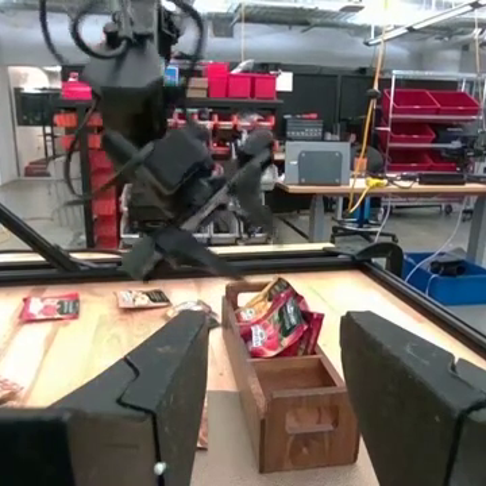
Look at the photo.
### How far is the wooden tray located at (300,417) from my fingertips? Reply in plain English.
Straight-line range from the fingertips to the wooden tray: 25.2 centimetres.

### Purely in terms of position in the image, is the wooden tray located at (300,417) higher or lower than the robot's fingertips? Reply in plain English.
In the image, the wooden tray located at (300,417) appears lower than the robot's fingertips.

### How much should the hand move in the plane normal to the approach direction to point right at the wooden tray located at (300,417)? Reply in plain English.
To line the gripper up with the wooden tray located at (300,417) in its own frame, it should move 4.2 centimetres right and 18.3 centimetres down.

